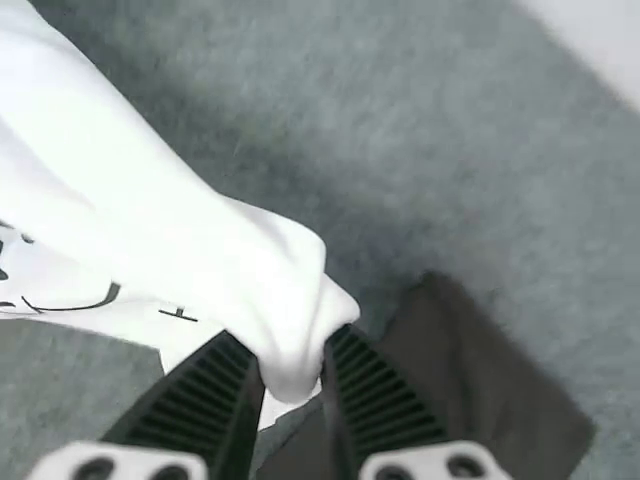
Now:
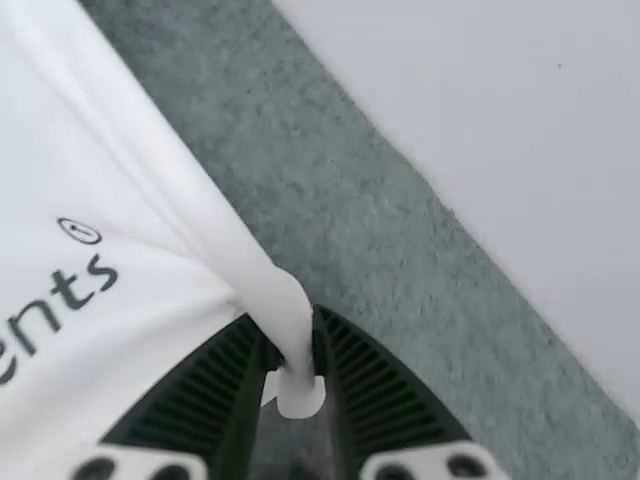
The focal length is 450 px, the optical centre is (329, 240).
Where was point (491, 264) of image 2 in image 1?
[620, 110]
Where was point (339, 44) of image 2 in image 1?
out of view
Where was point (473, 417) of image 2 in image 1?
[600, 254]
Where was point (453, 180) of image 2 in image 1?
[570, 26]
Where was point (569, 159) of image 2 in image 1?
out of view
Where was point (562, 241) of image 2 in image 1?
out of view
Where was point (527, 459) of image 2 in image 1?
out of view
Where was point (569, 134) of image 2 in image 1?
out of view
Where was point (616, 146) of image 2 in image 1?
out of view
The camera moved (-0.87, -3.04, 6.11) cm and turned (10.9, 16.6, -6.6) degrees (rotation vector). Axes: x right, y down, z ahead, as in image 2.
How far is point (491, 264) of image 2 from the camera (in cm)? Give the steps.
In image 1: (620, 110)
Lens distortion: small
With the camera's turn undone = (620, 110) rotated by (-10.9, -16.6, 6.6) degrees = (462, 232)
Disparity in y = 232 - 264 = -32 px
Pixels from centre = 232 - 240 = -8 px
Depth = (focal length * move down - pixels from centre * move ahead) / disparity = (450 * (-3.04) - (-8) * 6.11) / (-32) = (-1368 - (-48.88)) / (-32) = -1319.12 / (-32) = 41.2 cm
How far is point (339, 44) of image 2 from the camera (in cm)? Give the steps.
In image 1: out of view, so can't triangulate
Depth by eye: about 33.1 cm
